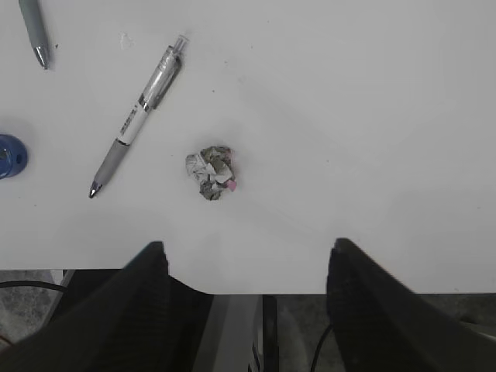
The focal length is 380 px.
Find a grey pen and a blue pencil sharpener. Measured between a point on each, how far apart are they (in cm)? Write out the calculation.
Grey pen: pixel (167, 69), depth ≈ 29.3 cm
Blue pencil sharpener: pixel (12, 149), depth ≈ 30.7 cm
Offset across the image ≈ 14.0 cm
Depth offset = 30.7 - 29.3 = 1.4 cm
Total distance = sqrt(offset across the image^2 + depth offset^2) = sqrt(14.0^2 + 1.4^2) = 14.1 cm
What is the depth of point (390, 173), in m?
0.30
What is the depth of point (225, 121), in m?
0.30
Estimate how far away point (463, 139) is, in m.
0.29
